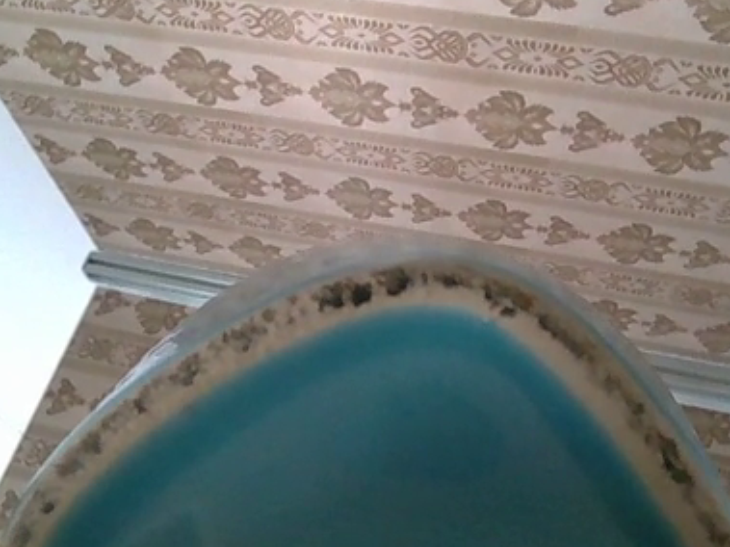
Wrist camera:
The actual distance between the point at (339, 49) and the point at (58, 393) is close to 576 millimeters.
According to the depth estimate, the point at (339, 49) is 592 millimeters from the camera.
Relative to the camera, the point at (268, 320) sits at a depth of 56 millimeters.
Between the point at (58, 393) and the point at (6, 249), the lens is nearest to the point at (58, 393).
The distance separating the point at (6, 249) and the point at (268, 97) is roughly 1957 millimeters.
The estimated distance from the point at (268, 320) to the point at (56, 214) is 2566 millimeters.
